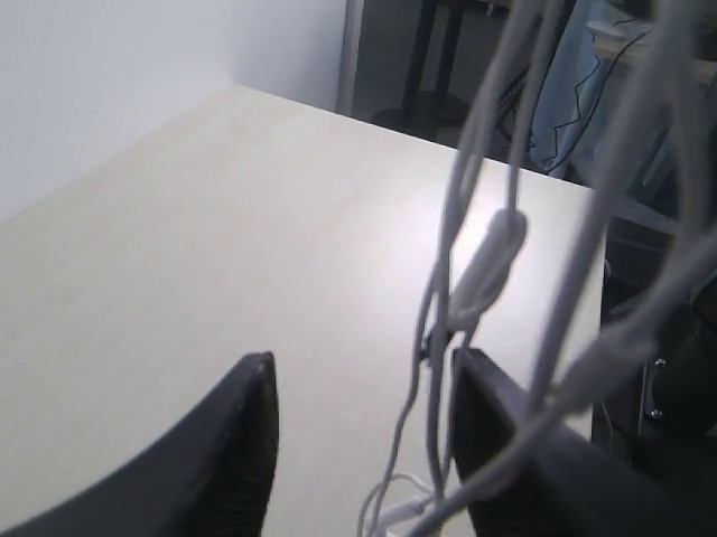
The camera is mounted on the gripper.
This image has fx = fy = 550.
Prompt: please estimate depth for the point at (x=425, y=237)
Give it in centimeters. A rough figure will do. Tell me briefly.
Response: In this image, the depth of the point at (x=425, y=237) is roughly 74 centimeters.

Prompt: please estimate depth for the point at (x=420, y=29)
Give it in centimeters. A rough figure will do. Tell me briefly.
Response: In this image, the depth of the point at (x=420, y=29) is roughly 252 centimeters.

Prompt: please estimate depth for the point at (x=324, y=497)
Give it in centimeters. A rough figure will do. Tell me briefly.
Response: In this image, the depth of the point at (x=324, y=497) is roughly 46 centimeters.

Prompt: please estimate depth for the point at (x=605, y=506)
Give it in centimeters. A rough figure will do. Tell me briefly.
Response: In this image, the depth of the point at (x=605, y=506) is roughly 6 centimeters.

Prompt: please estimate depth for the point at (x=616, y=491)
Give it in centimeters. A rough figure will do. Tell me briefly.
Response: In this image, the depth of the point at (x=616, y=491) is roughly 7 centimeters.

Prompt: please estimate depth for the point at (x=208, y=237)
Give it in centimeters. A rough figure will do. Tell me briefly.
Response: In this image, the depth of the point at (x=208, y=237) is roughly 70 centimeters.

